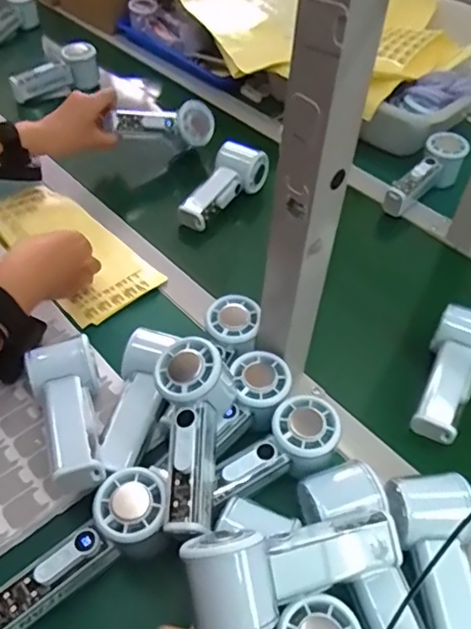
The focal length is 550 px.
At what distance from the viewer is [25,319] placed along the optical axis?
0.531 m

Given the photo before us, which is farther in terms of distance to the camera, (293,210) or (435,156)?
(435,156)

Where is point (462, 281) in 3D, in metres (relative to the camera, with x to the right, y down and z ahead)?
(0.311, -0.045, 0.769)

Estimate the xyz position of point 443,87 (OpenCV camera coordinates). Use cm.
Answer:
(31.9, -34.8, 86.5)

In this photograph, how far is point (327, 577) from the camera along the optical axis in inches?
14.76

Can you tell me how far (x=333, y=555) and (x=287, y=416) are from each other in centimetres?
12.7

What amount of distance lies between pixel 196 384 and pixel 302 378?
0.162 meters

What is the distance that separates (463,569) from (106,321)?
1.386 feet

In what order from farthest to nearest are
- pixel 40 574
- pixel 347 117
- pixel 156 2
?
pixel 156 2 > pixel 40 574 > pixel 347 117

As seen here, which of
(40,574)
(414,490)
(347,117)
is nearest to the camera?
(347,117)

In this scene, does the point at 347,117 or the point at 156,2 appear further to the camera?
the point at 156,2

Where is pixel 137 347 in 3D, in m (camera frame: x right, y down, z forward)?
(-0.093, 0.032, 0.524)

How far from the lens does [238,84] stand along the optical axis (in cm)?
102.2

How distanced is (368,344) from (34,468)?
1.937 ft

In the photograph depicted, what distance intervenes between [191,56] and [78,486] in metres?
0.881

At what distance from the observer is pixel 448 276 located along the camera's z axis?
2.550ft

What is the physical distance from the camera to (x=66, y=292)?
1.876ft

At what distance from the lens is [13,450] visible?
19.47 inches

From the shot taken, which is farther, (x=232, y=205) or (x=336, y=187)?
(x=232, y=205)

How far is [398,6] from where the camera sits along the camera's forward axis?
97.3cm

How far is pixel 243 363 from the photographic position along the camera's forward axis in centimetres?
51.2

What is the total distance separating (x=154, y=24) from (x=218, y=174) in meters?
0.540

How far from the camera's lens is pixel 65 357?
50.2 centimetres
